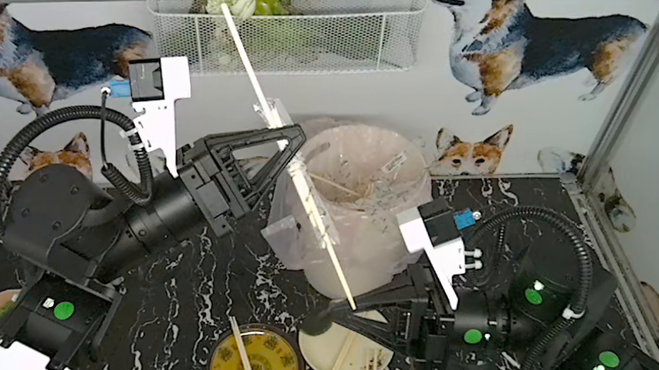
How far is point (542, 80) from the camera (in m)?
1.122
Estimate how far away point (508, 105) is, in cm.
116.0
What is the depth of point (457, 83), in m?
1.127
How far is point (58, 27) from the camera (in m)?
1.022
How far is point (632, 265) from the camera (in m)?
1.167
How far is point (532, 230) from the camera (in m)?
1.172
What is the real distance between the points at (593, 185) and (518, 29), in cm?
40.9
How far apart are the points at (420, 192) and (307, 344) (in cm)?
30.0
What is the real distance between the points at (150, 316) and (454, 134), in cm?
67.2
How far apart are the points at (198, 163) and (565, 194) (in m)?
1.002
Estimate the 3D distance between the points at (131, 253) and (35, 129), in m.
0.126
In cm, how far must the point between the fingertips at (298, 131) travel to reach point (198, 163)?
9.7
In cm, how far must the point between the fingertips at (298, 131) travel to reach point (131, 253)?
16.8
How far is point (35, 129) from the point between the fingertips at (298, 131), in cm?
20.4
